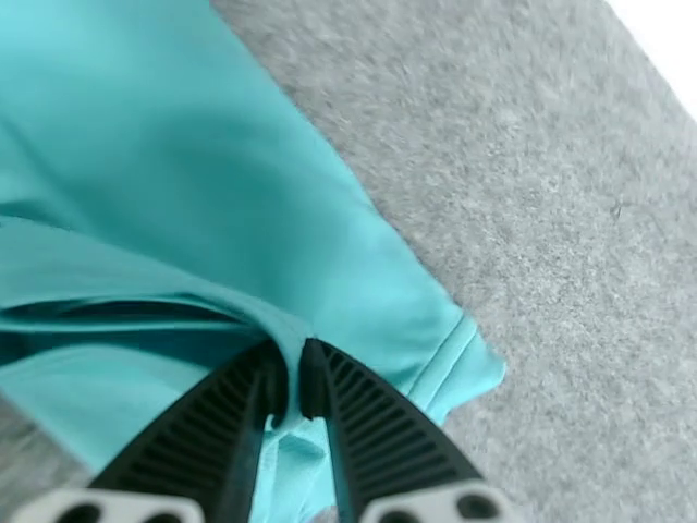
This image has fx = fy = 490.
farther from camera (point x=653, y=426 vs point x=108, y=484)	Point x=653, y=426.
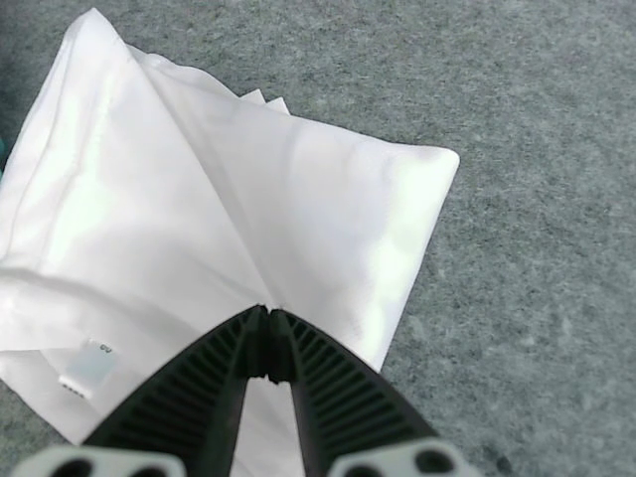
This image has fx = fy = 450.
farther from camera (point x=190, y=196 vs point x=307, y=351)	Point x=190, y=196.
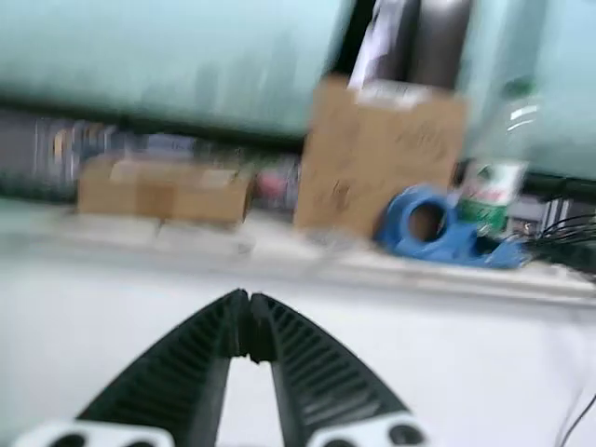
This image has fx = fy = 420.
farther from camera (the cardboard box at x=383, y=158 vs point x=582, y=145)	Point x=582, y=145.
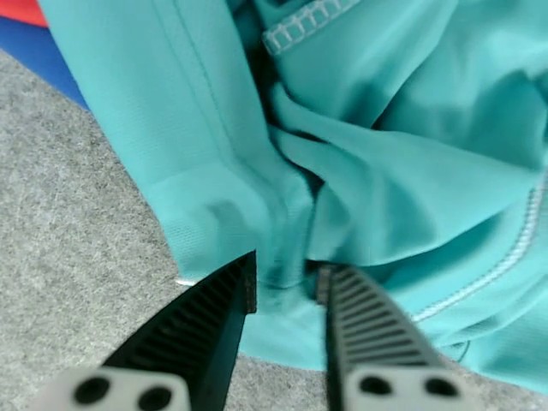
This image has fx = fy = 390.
farther from camera (point x=123, y=26 vs point x=246, y=396)	Point x=246, y=396.
